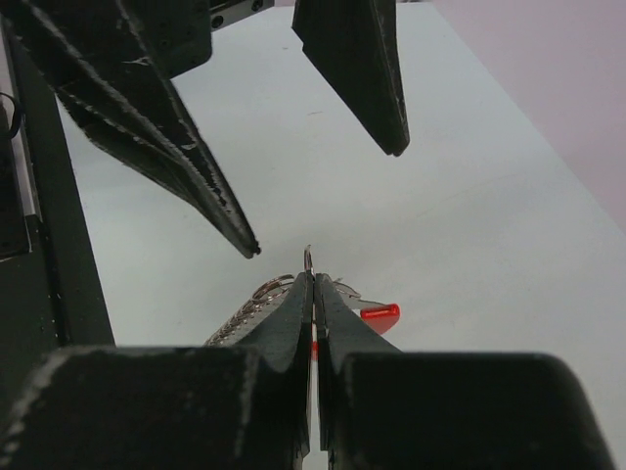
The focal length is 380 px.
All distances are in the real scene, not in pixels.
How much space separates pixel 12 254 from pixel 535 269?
1.960 ft

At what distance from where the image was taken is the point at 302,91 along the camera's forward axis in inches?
21.97

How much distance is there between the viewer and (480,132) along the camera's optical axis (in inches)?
24.23

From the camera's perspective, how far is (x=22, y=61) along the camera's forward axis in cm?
47.0

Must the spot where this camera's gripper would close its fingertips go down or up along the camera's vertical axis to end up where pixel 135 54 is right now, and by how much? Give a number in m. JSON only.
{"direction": "up", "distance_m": 0.062}

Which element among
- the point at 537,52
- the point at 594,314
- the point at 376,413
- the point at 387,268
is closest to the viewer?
the point at 376,413

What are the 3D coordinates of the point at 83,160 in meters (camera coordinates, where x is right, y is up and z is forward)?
(-0.262, 0.087, 0.424)

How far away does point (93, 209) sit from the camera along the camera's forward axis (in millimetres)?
401

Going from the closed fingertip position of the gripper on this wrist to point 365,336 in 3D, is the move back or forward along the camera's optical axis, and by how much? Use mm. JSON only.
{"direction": "back", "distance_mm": 65}

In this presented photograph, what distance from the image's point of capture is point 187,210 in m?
0.42

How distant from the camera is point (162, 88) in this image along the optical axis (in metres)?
0.10

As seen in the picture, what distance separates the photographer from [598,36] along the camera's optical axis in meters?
0.55

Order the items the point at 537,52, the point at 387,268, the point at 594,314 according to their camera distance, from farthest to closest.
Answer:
the point at 537,52 → the point at 594,314 → the point at 387,268

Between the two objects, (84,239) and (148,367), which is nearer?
(148,367)

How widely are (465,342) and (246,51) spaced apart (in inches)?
19.74

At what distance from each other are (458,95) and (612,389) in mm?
479

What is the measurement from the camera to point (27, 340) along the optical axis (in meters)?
0.33

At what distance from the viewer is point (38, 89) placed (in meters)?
0.46

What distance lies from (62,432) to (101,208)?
0.43 meters

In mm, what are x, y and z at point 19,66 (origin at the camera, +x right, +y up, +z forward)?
(-366, 210, 465)

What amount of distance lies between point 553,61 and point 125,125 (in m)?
0.71

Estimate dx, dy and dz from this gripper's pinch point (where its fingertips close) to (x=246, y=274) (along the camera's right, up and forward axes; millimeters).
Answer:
(-73, -22, 257)

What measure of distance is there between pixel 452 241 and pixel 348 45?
0.39 m

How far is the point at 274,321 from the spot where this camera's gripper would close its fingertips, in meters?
0.06

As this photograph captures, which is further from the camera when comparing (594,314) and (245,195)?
(594,314)

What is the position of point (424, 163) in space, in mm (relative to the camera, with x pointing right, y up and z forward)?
(153, 107, 550)

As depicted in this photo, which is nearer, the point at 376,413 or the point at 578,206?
the point at 376,413
